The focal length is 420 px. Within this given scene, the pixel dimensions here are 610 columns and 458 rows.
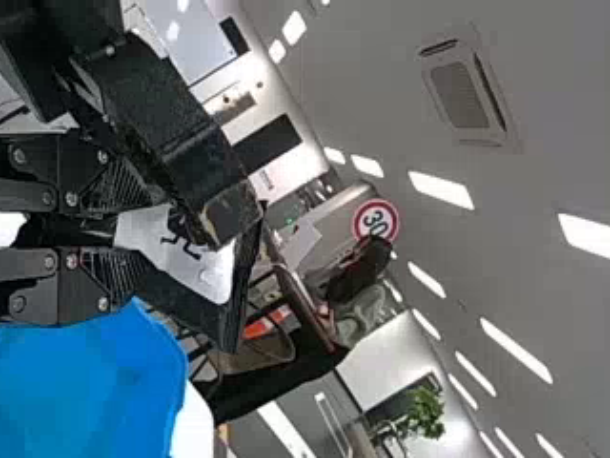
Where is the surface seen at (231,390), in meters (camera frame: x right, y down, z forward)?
(-0.357, 0.780, 1.983)

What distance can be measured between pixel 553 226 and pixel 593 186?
0.580 m

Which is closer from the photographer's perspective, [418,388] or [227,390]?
[227,390]

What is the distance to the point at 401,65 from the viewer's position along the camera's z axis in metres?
3.633

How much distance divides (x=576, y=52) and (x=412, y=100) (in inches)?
67.78

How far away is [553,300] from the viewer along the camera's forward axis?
355.3 cm

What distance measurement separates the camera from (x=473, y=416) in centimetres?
699.0

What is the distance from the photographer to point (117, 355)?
0.588 m

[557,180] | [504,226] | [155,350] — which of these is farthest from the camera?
[504,226]

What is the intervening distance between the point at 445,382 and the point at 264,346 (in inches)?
242.35

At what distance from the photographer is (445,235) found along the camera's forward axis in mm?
4751

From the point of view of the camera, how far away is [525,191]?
121.49 inches

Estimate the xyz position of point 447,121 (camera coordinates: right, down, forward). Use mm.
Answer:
(1162, -888, 3460)

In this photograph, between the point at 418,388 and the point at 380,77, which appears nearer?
the point at 380,77

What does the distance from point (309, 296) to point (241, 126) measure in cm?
564.2

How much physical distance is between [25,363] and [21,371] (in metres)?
0.011

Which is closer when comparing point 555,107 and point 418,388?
point 555,107

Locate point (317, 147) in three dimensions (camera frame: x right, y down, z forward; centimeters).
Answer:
(21.1, -145.8, 746.1)

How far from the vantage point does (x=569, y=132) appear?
243.2 cm

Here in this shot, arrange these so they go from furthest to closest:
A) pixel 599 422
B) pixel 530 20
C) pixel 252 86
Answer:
1. pixel 252 86
2. pixel 599 422
3. pixel 530 20

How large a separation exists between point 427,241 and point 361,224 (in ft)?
6.094

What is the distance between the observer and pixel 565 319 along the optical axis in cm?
356.2

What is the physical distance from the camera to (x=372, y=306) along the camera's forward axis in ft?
7.305
